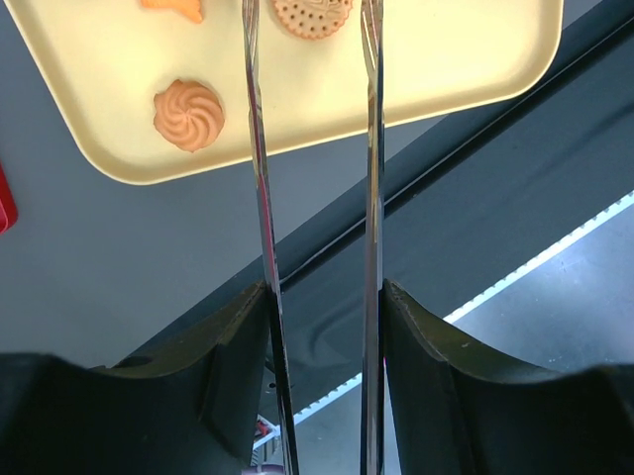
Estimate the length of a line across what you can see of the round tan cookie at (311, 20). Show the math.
Actual size ≈ 3.9 cm
Opposite edges: (278, 20), (346, 20)
Size in pixels = 346 − 278 = 68 px
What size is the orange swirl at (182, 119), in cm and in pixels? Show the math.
Actual size ≈ 4.1 cm
Opposite edges: (164, 138), (211, 91)
Size in pixels = √((211 − 164)² + (138 − 91)²) = 66 px
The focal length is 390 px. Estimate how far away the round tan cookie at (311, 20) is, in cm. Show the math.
Distance from the camera = focal length × actual size / size in pixels = 390 × 3.9 / 68 = 22.4 cm
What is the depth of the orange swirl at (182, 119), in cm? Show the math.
Distance from the camera = focal length × actual size / size in pixels = 390 × 4.1 / 66 = 24.2 cm
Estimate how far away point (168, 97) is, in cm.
22.9
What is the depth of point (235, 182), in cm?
27.0
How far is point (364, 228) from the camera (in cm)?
30.3
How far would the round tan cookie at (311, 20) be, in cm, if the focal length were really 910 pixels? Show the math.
Distance from the camera = focal length × actual size / size in pixels = 910 × 3.9 / 68 = 52.2 cm
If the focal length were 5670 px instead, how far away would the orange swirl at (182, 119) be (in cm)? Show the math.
Distance from the camera = focal length × actual size / size in pixels = 5670 × 4.1 / 66 = 352.2 cm
